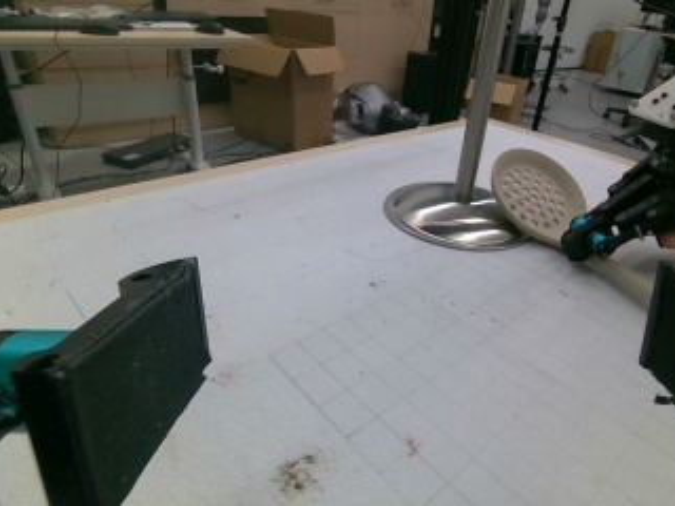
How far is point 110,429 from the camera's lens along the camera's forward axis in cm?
6.3

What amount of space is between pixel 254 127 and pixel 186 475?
8.273 feet

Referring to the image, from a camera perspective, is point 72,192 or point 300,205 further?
point 72,192

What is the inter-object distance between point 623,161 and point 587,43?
430.9cm

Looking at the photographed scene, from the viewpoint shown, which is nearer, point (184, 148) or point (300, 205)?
point (300, 205)

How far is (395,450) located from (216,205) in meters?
0.302

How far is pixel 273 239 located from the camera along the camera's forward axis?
39.4 cm

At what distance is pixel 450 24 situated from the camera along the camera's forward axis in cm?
187.7

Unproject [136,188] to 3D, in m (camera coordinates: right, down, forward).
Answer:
(-0.198, -0.064, 0.471)

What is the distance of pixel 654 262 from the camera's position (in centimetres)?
38.8

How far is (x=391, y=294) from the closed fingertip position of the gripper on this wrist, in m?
0.221

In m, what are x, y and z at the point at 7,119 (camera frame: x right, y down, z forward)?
(-1.492, -0.609, 2.208)

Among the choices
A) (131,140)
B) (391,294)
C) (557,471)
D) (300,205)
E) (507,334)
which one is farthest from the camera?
(131,140)

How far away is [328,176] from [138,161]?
1.945 m

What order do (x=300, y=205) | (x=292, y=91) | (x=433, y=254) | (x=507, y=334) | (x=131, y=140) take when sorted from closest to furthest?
(x=507, y=334)
(x=433, y=254)
(x=300, y=205)
(x=292, y=91)
(x=131, y=140)

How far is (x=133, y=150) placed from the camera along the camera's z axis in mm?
2282

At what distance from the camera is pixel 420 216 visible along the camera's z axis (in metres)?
0.430

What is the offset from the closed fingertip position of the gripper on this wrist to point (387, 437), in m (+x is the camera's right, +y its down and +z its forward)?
(0.005, 0.084, 0.113)

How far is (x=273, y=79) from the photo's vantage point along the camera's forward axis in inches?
91.27

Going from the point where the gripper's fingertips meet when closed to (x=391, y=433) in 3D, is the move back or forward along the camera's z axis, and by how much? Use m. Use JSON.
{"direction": "forward", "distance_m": 0.116}

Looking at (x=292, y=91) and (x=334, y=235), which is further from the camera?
(x=292, y=91)

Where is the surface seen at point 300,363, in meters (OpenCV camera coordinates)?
(-0.021, 0.064, 0.269)

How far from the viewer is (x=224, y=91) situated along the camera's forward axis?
103.30 inches

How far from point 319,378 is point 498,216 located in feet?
0.877

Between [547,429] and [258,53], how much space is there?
7.606 ft

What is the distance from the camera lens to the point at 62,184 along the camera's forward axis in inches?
78.90

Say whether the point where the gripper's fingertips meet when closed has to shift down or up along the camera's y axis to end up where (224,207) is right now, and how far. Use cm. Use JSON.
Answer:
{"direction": "up", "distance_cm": 5.0}
